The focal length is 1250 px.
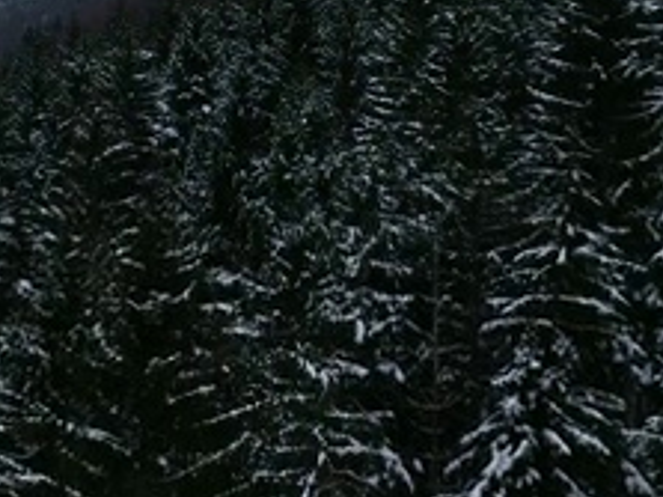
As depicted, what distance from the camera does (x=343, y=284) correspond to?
27.0 meters

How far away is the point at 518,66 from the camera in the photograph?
39.1m

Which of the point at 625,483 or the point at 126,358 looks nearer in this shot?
the point at 126,358

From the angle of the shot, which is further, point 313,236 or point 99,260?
point 313,236

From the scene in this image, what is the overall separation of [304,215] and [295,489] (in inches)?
417

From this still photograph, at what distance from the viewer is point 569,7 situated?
31042 millimetres

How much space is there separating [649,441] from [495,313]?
4390 mm

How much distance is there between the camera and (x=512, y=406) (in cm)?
2263

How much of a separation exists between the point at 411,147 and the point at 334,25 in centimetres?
2008

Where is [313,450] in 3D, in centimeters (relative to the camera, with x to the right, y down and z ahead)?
(-34, 382, 2352)

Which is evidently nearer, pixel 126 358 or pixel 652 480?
pixel 126 358

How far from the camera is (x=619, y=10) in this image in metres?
31.1

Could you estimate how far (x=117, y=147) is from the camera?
4131 centimetres

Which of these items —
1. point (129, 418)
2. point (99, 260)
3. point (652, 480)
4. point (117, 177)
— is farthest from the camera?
point (117, 177)

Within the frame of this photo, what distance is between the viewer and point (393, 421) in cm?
2669

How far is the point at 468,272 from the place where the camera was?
27555mm

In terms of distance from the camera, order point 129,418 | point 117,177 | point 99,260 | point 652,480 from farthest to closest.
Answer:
point 117,177
point 652,480
point 99,260
point 129,418

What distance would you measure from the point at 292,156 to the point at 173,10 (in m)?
29.8

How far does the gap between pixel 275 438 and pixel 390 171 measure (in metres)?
8.31

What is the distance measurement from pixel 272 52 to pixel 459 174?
2287 cm

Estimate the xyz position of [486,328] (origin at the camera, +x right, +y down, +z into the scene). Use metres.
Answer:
(2.93, 1.53, 23.75)

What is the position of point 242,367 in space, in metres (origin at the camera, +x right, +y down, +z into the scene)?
(-1.44, 1.92, 20.11)

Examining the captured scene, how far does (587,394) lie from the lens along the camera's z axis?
23607 millimetres
